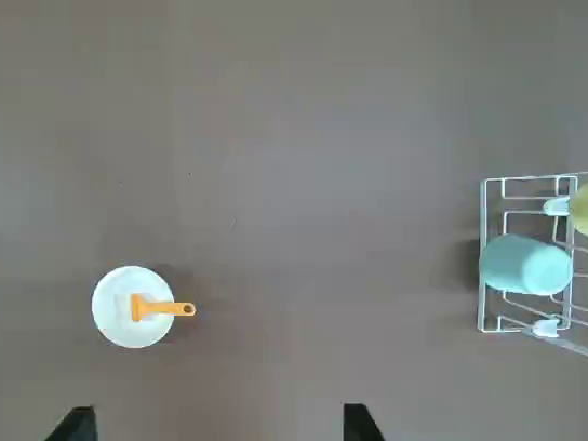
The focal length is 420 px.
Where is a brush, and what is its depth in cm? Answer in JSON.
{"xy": [161, 309], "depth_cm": 60.3}
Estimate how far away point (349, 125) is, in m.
0.609
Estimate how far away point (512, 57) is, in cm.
59.4
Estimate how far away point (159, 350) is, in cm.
65.0
